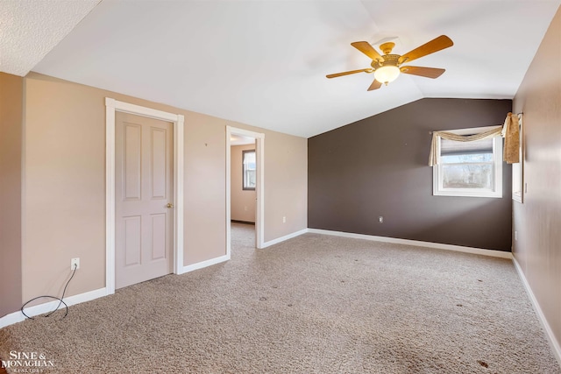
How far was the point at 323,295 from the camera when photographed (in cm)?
283

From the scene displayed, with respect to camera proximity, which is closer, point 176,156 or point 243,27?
point 243,27

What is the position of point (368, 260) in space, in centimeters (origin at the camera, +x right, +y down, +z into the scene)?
(135, 113, 407)

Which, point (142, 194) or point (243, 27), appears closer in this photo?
point (243, 27)

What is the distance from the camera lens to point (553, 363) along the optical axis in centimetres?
177

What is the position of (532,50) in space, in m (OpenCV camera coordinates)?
(2.34, -1.27, 2.47)

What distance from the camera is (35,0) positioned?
4.66ft

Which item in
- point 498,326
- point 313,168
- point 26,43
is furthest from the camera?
point 313,168

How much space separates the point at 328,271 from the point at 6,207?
3372mm

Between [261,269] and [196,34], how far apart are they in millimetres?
2851

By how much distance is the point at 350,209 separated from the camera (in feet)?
18.7

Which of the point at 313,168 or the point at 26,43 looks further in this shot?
the point at 313,168

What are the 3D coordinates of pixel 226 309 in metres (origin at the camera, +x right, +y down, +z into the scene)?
(-0.51, 1.16, 2.52)

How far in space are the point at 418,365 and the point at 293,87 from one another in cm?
315

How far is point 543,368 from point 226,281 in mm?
2794

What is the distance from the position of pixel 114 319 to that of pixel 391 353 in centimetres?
229

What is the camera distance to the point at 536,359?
181 centimetres

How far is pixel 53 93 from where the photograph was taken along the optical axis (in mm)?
2461

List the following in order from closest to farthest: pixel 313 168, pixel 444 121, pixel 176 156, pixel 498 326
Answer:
pixel 498 326
pixel 176 156
pixel 444 121
pixel 313 168

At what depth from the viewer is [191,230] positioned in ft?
11.9

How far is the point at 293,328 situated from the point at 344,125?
4.49 metres

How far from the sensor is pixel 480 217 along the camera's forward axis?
441cm

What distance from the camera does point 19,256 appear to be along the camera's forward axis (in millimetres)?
2305
